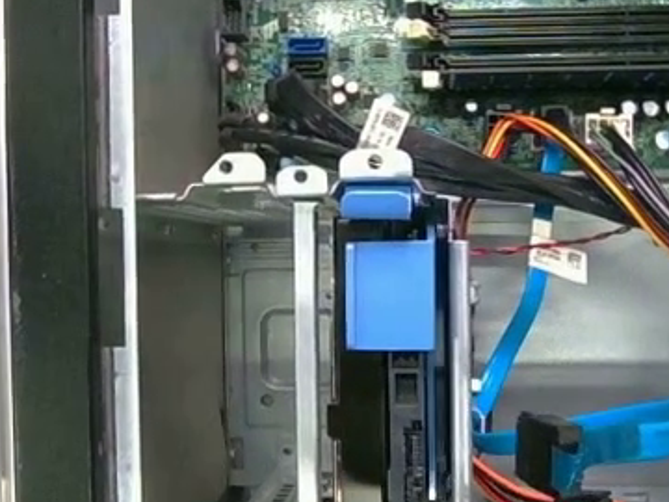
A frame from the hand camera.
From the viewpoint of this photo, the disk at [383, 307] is 17.6 centimetres away.
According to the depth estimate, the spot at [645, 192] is 25.1 centimetres from the camera.
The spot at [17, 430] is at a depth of 17.0 centimetres.
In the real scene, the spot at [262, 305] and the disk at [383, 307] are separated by 16.7 centimetres, point to point.
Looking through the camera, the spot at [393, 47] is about 31.7 centimetres away.
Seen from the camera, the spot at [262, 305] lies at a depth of 33.7 centimetres.
